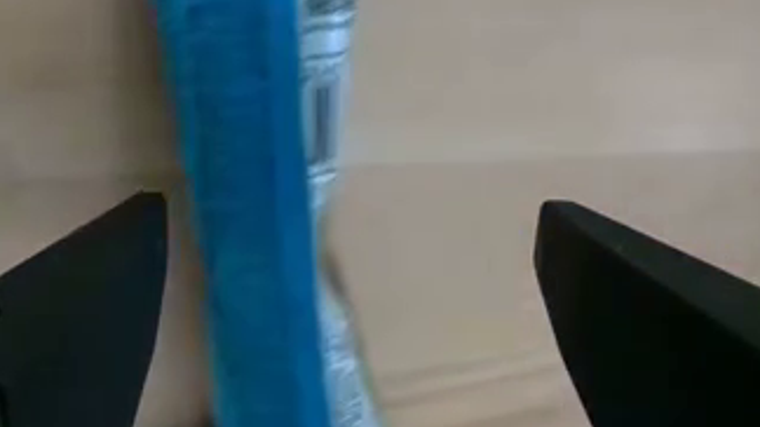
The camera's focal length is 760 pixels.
The gripper is lined up with the long blue bar near column 245, row 146 once it moves 2 cm left and 1 cm up.
